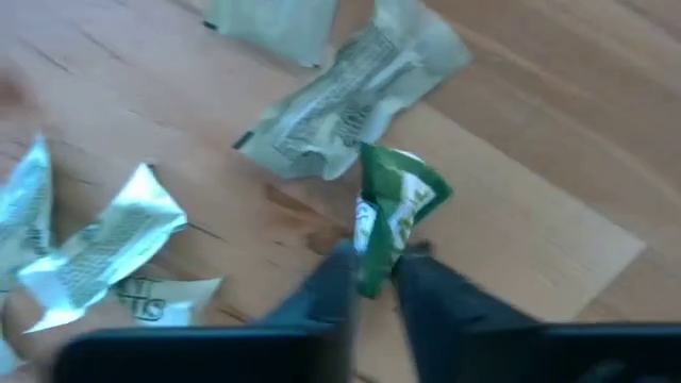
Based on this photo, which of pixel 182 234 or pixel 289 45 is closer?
pixel 289 45

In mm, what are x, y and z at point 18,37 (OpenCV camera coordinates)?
(-98, -46, 102)

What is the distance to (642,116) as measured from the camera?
0.094 m

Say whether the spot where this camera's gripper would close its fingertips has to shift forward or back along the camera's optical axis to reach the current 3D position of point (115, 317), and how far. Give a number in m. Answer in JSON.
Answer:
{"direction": "forward", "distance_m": 0.020}

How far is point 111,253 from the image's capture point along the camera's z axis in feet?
0.341

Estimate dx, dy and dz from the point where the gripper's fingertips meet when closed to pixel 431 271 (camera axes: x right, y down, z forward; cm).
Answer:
(0.9, 0.0, -2.8)

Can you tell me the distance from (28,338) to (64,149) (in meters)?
0.083

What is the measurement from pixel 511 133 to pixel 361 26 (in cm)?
5.1

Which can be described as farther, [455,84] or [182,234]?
[182,234]

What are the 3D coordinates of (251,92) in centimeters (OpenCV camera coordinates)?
(-2.8, -2.9, 10.1)

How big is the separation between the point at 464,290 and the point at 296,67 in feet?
0.239

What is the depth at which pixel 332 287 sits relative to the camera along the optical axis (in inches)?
2.85

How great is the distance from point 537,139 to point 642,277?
57 mm

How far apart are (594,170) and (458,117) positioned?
0.043 m

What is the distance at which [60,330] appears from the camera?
5.25 inches

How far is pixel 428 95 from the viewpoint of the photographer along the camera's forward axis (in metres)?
0.097

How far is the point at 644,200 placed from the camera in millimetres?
100

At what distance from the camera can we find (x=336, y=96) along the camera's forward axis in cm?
9.7

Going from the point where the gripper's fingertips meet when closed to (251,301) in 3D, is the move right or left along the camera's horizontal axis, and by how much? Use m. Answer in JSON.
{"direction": "left", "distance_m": 0.044}

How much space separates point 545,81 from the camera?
9.3 cm

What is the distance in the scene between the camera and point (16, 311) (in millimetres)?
132

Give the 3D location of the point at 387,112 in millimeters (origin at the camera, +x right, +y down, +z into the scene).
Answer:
(12, -23, 98)

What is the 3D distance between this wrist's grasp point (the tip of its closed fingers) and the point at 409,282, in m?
0.026

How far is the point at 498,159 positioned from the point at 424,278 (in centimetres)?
4.6
